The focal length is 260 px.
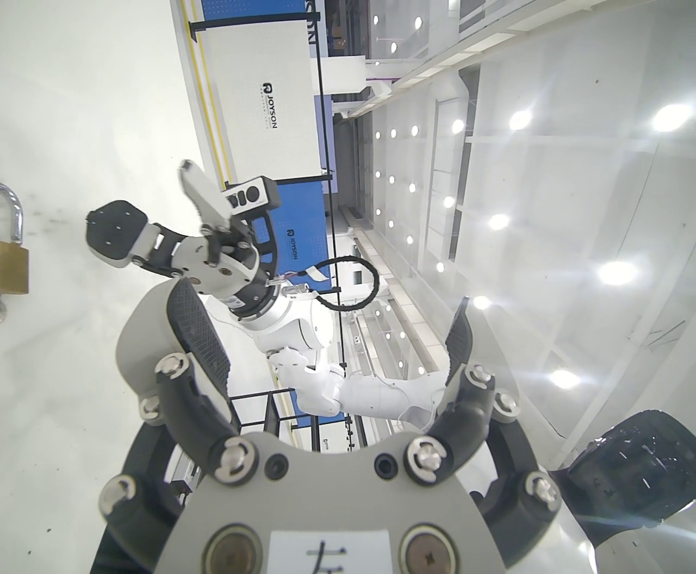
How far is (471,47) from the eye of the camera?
4085 millimetres

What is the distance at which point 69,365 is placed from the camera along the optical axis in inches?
8.36

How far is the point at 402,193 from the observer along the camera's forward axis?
740.9 cm

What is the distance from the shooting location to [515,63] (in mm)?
3924

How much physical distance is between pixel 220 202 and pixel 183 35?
274.1cm

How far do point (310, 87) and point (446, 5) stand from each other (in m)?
4.626

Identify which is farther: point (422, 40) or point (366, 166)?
point (366, 166)

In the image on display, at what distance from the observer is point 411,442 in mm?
63

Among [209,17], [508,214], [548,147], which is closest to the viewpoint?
[209,17]

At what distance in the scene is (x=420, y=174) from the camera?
6613 mm

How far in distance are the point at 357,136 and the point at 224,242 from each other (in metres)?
8.873

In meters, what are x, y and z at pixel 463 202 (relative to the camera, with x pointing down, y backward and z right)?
(-1.884, -5.733, 2.772)

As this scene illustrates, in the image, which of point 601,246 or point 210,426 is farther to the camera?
point 601,246

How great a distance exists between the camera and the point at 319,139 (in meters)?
2.542

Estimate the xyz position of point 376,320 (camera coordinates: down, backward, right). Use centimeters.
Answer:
(91.6, -718.7, 104.8)

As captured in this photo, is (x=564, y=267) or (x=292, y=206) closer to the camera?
(x=292, y=206)

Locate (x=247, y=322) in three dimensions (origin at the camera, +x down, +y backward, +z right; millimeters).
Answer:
(42, -310, -109)

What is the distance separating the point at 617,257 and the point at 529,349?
2112 millimetres

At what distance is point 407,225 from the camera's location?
293.47 inches

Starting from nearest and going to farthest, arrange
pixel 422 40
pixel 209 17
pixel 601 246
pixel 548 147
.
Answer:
pixel 209 17 < pixel 601 246 < pixel 548 147 < pixel 422 40

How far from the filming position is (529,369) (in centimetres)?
476.8

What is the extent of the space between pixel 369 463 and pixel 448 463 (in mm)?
19

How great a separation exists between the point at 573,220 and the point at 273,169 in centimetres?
430.7
